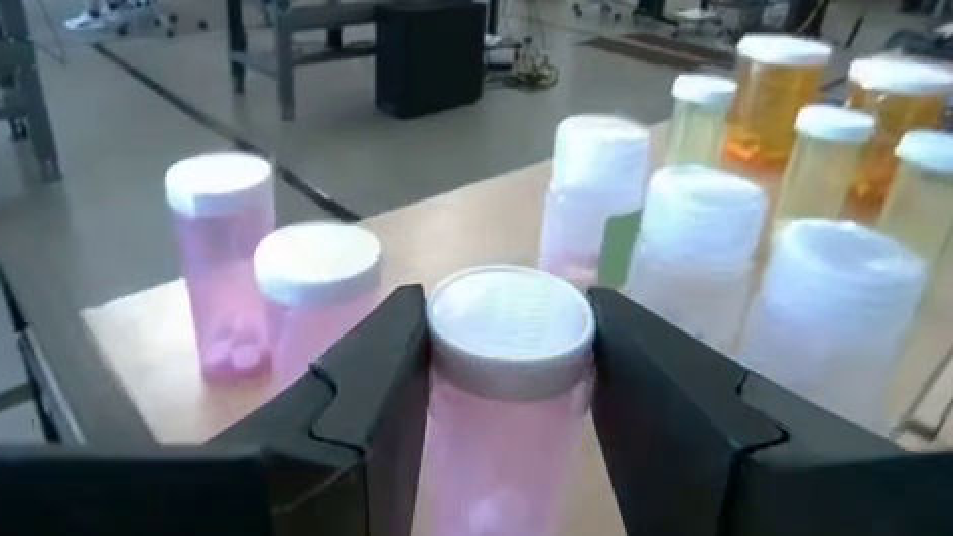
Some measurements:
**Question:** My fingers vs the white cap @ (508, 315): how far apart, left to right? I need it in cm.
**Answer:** left: 0.2

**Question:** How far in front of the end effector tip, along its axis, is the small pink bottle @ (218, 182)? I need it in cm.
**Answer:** 6.4

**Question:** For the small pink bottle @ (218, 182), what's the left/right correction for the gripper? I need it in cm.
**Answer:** left: 7.2

